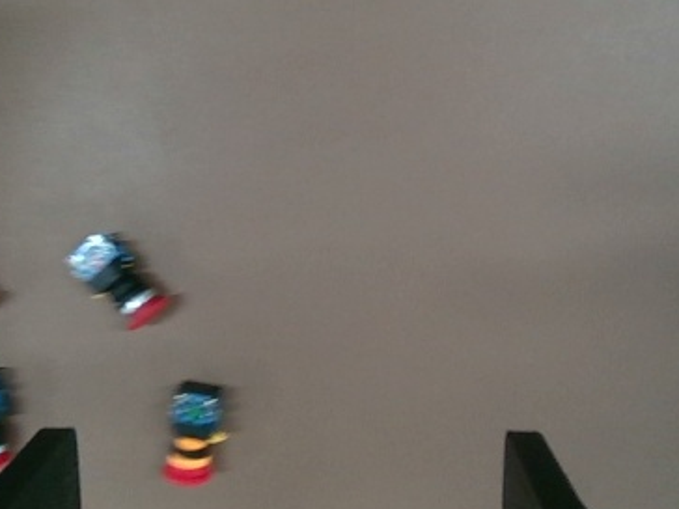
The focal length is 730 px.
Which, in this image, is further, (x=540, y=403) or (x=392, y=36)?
(x=540, y=403)

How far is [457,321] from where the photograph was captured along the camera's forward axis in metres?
0.589

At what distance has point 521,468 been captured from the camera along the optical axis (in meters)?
0.137

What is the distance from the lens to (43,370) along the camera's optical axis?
60.4 centimetres

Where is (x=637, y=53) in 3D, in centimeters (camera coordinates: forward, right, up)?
(55.3, 23.2, 15.7)

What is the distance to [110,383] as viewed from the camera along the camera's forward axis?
1.981 ft

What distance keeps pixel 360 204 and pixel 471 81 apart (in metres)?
0.130

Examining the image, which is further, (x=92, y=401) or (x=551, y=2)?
(x=92, y=401)

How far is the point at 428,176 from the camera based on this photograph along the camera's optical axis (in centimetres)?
57.1

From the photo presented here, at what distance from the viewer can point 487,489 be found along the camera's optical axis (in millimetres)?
611

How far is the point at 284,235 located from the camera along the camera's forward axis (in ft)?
1.907

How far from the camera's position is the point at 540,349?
59.1cm

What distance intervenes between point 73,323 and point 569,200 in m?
0.414

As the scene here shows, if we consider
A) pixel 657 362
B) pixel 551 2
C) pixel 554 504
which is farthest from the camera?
pixel 657 362

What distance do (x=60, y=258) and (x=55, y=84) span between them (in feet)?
0.459

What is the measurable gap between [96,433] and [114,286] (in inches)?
5.32

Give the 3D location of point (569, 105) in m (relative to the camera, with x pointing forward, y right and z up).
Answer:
(0.560, 0.181, 0.118)

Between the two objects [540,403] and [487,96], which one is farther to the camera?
[540,403]

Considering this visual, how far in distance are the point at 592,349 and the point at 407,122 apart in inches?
9.31

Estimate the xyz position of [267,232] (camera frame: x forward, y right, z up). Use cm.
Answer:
(58.1, -5.8, 1.9)

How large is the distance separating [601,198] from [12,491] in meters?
0.524

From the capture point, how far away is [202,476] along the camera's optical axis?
1.931 ft

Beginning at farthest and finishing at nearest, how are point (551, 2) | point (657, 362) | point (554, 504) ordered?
point (657, 362), point (551, 2), point (554, 504)
